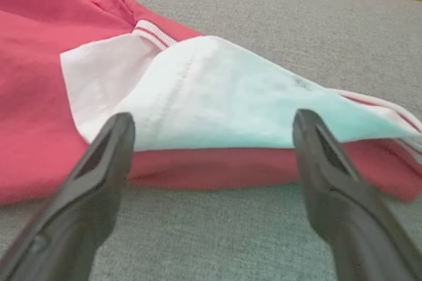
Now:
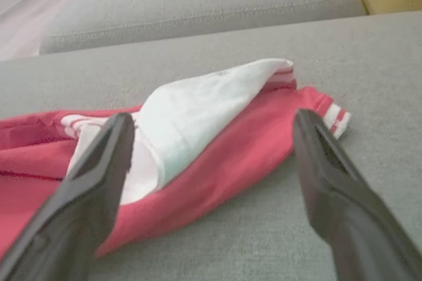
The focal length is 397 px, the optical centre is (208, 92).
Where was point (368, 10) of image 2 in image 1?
out of view
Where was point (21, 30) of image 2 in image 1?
out of view
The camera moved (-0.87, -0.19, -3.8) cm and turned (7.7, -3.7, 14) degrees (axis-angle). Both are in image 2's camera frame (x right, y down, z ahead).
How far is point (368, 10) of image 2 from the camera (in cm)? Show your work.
In image 1: out of view, so can't triangulate
Depth ≈ 64.7 cm
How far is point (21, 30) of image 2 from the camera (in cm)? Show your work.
In image 1: out of view, so can't triangulate
Depth ≈ 184.0 cm
